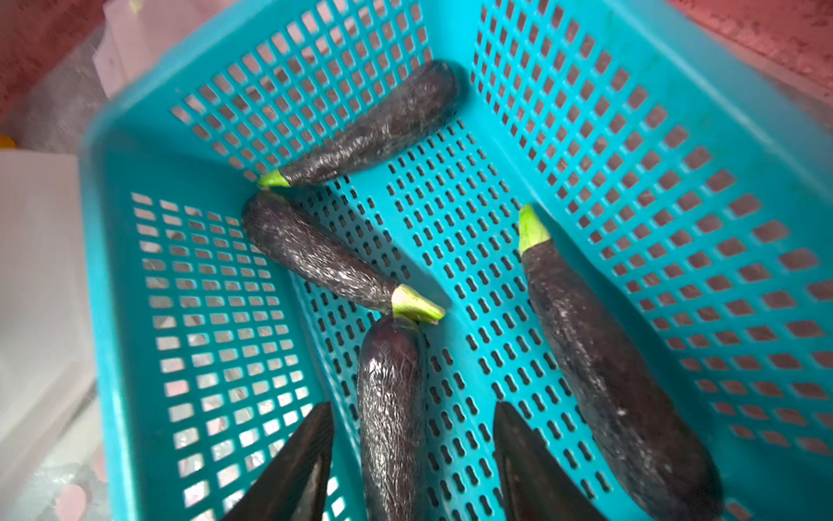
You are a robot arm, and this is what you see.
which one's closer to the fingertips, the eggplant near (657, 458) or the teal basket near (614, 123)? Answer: eggplant
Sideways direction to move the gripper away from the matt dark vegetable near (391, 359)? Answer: right
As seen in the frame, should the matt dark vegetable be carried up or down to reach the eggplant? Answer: down
